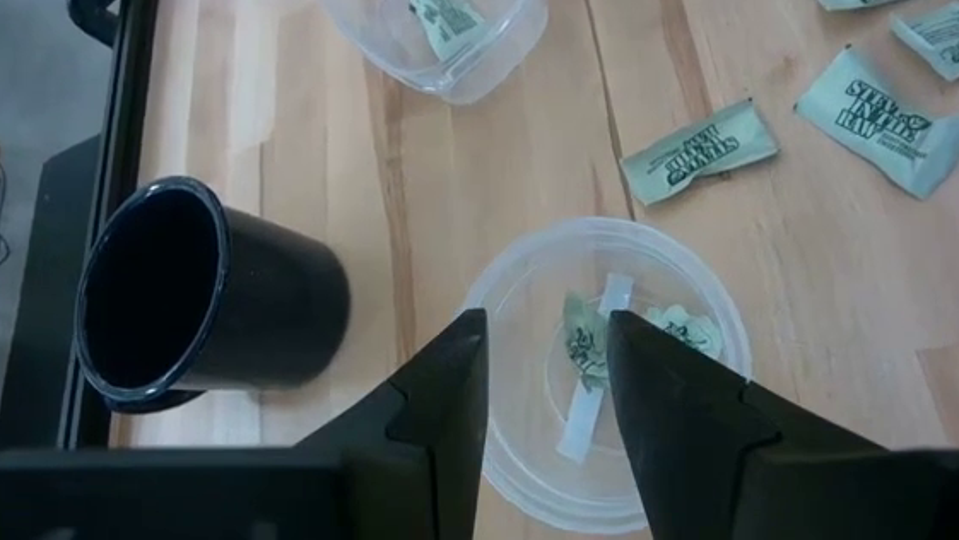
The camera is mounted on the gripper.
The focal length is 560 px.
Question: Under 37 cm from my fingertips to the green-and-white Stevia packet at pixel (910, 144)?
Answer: Yes

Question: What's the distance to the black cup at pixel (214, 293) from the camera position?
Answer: Its depth is about 22.5 cm.

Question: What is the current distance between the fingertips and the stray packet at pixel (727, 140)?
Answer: My estimate: 16.7 cm.

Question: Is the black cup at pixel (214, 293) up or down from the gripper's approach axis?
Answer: It's down.

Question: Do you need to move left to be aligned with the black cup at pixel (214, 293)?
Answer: Yes

